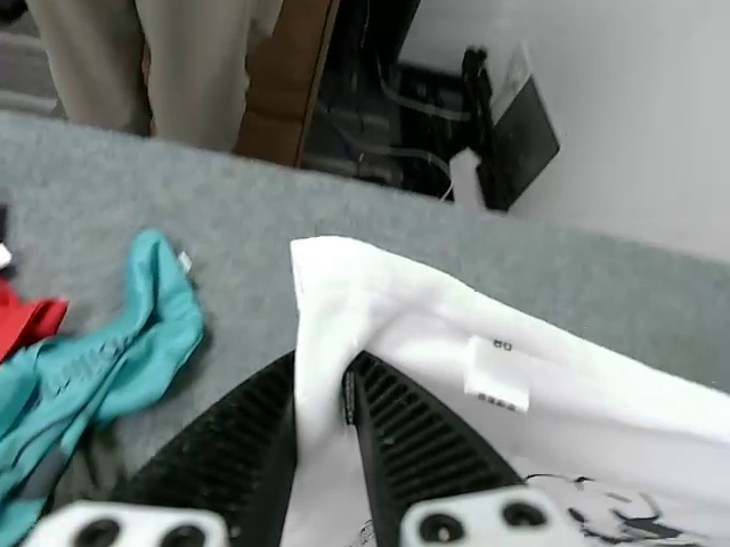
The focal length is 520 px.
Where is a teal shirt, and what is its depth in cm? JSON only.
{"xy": [102, 352], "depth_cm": 37.8}
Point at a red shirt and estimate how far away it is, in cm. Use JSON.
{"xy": [30, 319], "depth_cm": 38.9}
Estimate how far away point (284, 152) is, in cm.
112.2
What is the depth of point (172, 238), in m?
0.480
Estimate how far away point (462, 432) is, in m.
0.097
